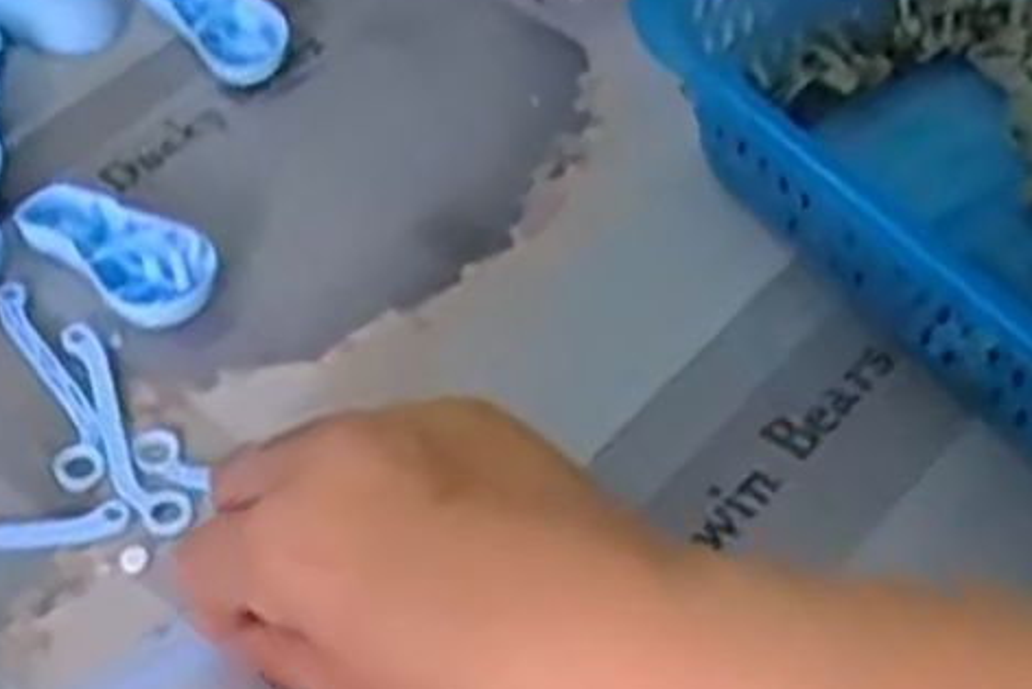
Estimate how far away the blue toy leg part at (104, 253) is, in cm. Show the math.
Edges: (13, 218), (213, 295)
True size ≈ 6.5 cm
Apparent size = sqrt((213 - 13)^2 + (295 - 218)^2) = 214 px
Focal length ≈ 1680 px
Depth = focal length * true size / apparent size = 1680 * 6.5 / 214 = 51.0 cm
